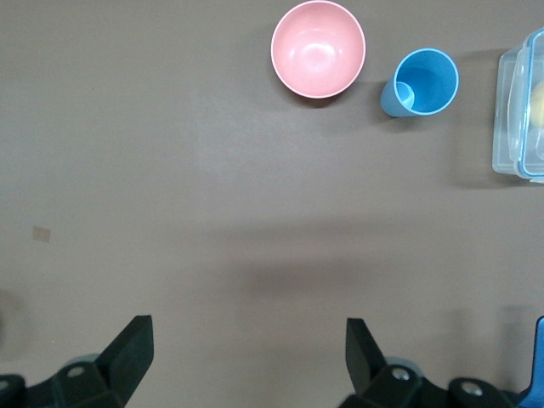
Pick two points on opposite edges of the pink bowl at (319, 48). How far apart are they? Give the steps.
Physical span: about 13.5 cm
Opposite edges: (271, 49), (365, 49)
Apparent span = 365 - 271 = 94 px
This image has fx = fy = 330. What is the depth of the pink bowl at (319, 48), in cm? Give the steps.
Depth = focal length * physical span / apparent span = 330 * 13.5 / 94 = 47.4 cm
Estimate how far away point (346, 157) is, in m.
0.536
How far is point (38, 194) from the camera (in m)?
0.553
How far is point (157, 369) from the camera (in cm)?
58.2
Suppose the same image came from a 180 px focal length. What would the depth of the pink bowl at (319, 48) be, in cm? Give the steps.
Depth = focal length * physical span / apparent span = 180 * 13.5 / 94 = 25.9 cm
